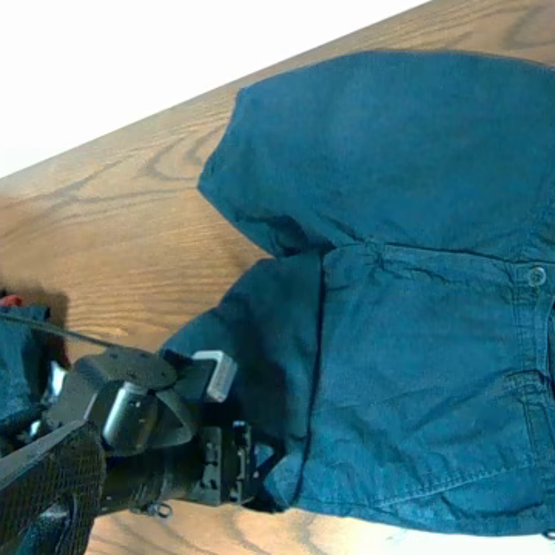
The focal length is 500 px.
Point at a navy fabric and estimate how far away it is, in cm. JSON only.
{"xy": [433, 176], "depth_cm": 51.2}
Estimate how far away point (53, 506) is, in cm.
8.3
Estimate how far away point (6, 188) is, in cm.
94.8
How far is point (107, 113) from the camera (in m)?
0.79
